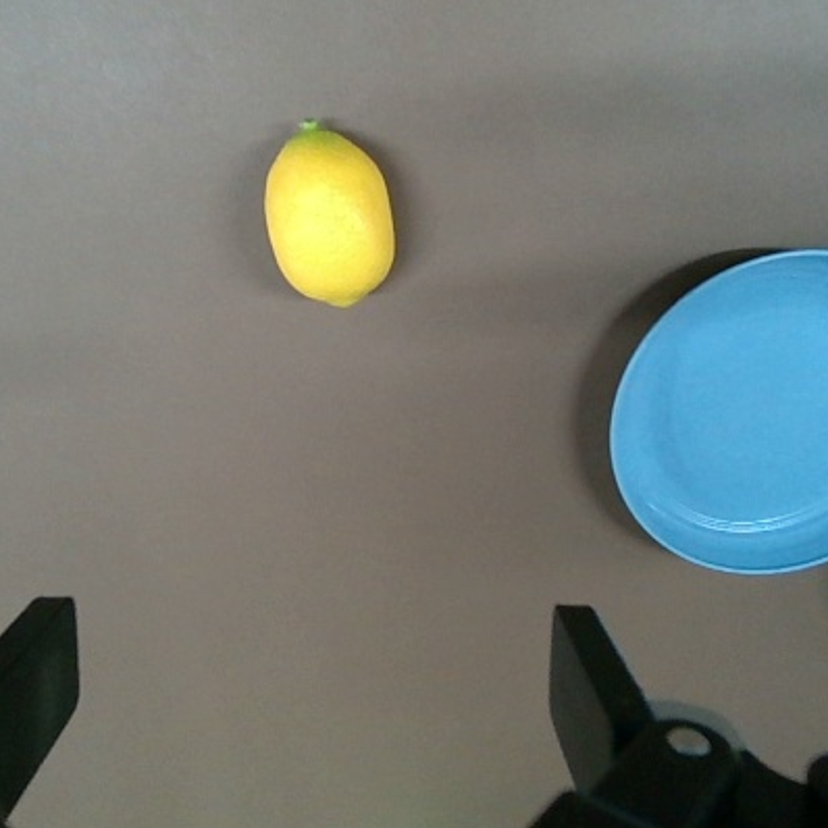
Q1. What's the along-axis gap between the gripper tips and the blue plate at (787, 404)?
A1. 0.304 m.

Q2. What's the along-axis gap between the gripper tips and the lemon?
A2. 0.224 m.

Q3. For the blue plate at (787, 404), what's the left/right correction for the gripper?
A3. Right: 0.255 m.

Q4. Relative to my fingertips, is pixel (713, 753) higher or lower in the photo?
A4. Lower.

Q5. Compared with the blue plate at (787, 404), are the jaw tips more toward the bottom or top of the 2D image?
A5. Bottom.

